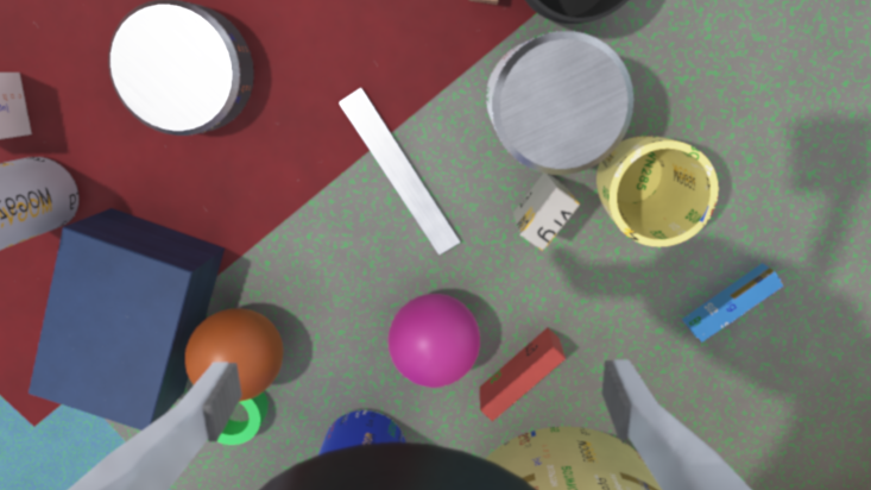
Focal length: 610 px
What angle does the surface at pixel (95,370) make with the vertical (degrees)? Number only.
90
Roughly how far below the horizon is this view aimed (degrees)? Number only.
73
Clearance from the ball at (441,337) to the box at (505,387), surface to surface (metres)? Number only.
0.030
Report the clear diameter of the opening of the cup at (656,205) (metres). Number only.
0.055
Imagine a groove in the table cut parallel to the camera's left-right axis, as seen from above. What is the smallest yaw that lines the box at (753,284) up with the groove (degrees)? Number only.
40
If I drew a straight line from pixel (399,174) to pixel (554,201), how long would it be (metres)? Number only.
0.117
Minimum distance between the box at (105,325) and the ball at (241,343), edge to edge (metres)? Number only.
0.004
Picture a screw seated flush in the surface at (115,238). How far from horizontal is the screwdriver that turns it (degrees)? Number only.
1
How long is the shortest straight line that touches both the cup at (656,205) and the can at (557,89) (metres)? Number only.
0.016
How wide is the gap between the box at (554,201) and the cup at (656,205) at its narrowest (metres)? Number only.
0.015
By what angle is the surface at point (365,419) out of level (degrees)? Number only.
90
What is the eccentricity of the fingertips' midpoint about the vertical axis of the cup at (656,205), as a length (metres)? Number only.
0.128
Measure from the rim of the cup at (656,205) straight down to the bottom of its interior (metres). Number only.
0.071
